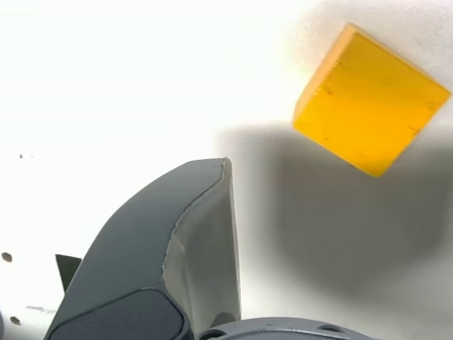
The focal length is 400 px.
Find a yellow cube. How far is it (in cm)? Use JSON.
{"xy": [370, 99], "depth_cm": 14.2}
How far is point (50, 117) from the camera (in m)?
0.22
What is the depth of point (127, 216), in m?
0.09
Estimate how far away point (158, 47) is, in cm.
18.8
